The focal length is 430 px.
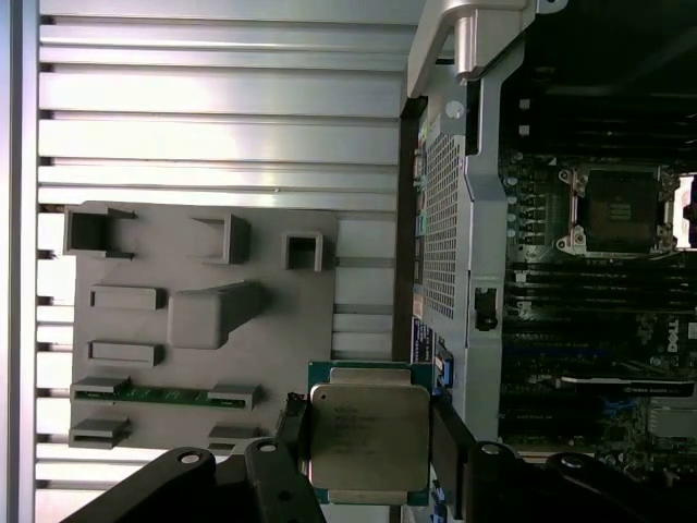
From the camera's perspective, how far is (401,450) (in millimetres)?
152

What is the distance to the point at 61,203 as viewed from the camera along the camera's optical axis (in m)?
0.366

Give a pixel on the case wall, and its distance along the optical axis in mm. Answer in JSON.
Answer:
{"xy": [464, 219], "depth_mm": 207}

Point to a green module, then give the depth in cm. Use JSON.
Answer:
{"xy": [163, 393], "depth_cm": 35.1}

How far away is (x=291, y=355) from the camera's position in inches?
14.32

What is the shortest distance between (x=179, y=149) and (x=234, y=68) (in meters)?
0.084

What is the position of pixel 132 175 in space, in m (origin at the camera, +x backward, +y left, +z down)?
(-0.365, 0.182, -0.080)

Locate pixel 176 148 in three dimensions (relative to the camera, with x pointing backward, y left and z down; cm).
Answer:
(-36.4, 14.4, -10.3)

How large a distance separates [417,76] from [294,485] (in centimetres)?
25.8

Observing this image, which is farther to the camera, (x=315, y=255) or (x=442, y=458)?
(x=315, y=255)

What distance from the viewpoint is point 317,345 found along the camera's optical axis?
364 mm

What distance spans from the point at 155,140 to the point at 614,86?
373mm

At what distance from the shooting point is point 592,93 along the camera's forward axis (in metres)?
0.343

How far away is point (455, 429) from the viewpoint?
0.128 metres

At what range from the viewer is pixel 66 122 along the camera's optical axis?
1.193 feet

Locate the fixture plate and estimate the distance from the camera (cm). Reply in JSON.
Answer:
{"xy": [196, 315], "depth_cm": 22.2}

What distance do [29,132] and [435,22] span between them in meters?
0.346

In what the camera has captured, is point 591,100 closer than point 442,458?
No

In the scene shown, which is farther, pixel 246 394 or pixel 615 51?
pixel 246 394

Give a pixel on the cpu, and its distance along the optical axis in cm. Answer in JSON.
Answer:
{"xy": [367, 437], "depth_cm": 15.2}

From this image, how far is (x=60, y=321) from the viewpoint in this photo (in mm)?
369
